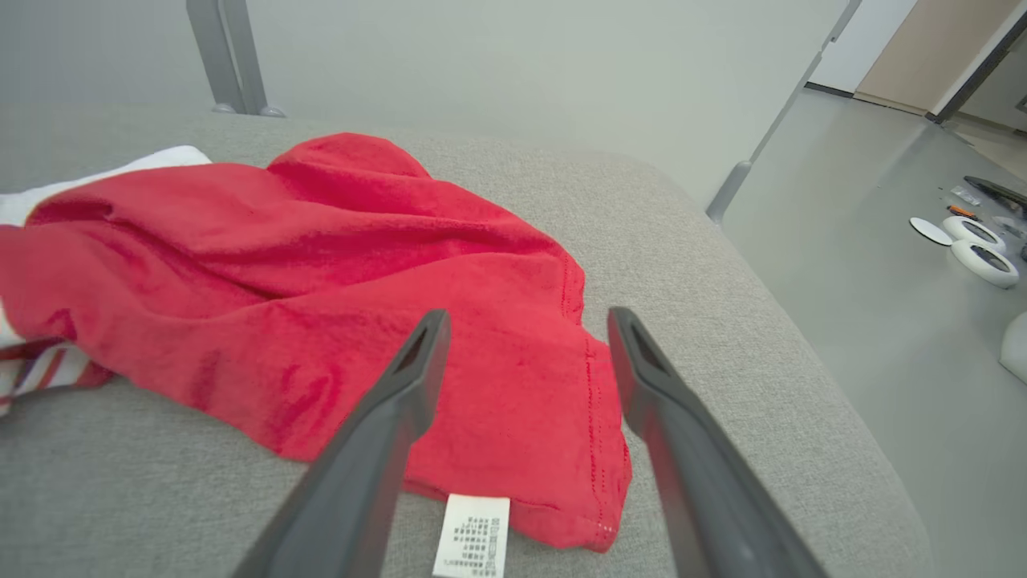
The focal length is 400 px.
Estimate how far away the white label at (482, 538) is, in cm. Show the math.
Physical size: about 2.5 cm
Edges: (440, 535), (507, 540)
Apparent size = sqrt((507 - 440)^2 + (540 - 535)^2) = 67 px
Distance from the camera = focal length * physical size / apparent size = 400 * 2.5 / 67 = 14.9 cm
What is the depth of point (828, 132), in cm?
228.9
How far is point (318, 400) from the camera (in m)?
0.179
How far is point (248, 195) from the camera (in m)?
0.219
